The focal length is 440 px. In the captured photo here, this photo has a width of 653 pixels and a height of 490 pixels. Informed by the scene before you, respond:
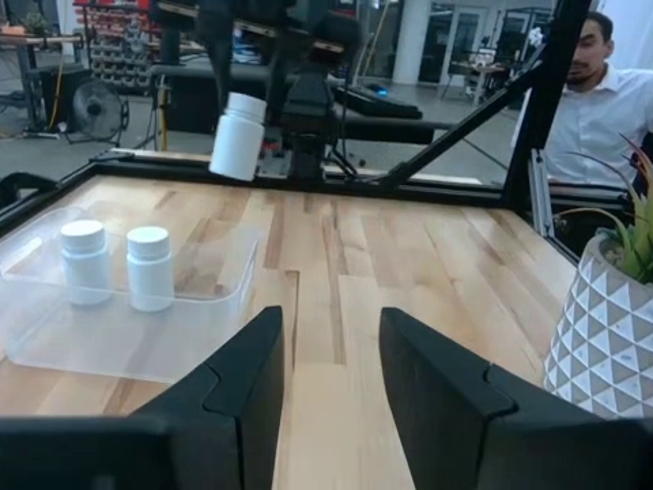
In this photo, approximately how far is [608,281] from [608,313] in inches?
0.85

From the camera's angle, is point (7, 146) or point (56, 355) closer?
point (56, 355)

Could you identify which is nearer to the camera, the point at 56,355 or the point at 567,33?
the point at 56,355

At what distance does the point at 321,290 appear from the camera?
465 millimetres

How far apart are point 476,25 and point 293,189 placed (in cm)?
372.4

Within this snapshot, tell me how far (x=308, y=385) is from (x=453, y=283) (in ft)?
0.784

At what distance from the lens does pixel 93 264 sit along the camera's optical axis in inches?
12.93

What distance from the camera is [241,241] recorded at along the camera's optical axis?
0.539 meters

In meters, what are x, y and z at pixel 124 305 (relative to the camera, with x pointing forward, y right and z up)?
(0.293, -0.139, -0.042)

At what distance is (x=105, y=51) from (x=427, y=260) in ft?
10.506

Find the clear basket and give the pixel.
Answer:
(17, 294)

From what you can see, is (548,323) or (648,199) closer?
(648,199)

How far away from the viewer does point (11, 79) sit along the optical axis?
2.912m

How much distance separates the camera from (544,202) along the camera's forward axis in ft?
2.346

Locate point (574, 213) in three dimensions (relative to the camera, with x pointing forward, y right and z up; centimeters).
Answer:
(75.8, 40.9, 5.3)

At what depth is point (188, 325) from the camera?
0.989 feet

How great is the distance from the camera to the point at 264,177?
2.316ft

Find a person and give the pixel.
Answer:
(616,94)

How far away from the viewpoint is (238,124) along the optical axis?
34.8 centimetres
